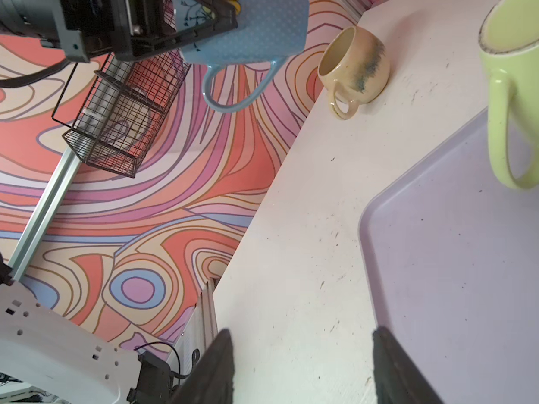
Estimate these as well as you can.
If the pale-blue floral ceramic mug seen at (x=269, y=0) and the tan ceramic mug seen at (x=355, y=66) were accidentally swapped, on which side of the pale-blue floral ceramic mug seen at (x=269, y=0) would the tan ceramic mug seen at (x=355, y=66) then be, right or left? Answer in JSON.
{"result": "left"}
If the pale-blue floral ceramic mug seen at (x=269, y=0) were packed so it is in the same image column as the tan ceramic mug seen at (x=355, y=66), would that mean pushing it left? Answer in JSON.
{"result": "no"}
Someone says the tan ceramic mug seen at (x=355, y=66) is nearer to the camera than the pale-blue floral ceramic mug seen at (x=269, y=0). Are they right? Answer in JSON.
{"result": "no"}
